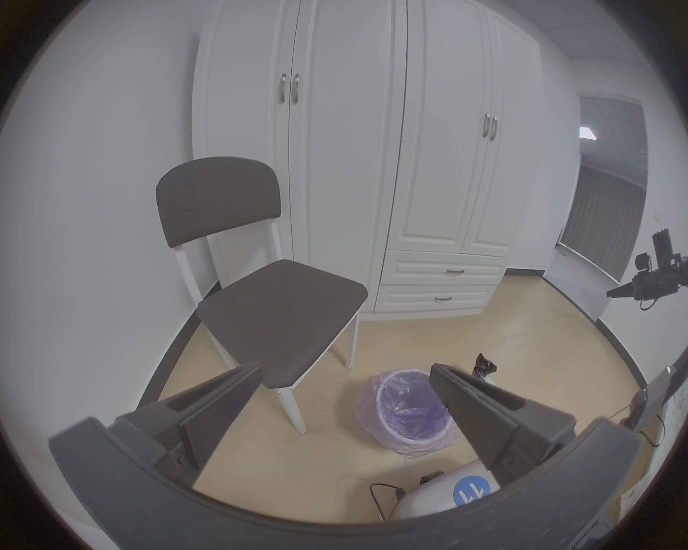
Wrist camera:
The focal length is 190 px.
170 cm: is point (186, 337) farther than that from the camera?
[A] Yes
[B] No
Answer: B
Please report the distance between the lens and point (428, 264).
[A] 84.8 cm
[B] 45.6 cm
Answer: A
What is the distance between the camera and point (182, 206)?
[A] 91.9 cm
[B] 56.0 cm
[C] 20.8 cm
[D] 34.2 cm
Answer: D
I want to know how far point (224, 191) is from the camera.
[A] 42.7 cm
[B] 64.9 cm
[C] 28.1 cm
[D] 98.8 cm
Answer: A
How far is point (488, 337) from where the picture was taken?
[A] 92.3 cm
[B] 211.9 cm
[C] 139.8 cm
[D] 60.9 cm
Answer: A
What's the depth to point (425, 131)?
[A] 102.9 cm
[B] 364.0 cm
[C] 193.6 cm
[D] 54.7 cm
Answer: D
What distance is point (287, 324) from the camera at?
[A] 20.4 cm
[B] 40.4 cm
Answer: B
